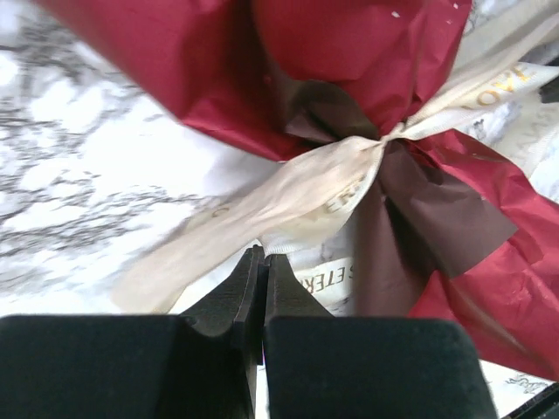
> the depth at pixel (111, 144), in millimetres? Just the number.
175
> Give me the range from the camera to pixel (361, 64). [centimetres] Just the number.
13.0
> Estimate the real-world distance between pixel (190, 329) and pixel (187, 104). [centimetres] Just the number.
14.9
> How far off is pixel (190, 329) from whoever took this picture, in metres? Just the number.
0.039
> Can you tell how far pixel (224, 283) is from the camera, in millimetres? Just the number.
100
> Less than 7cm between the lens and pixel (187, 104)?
no
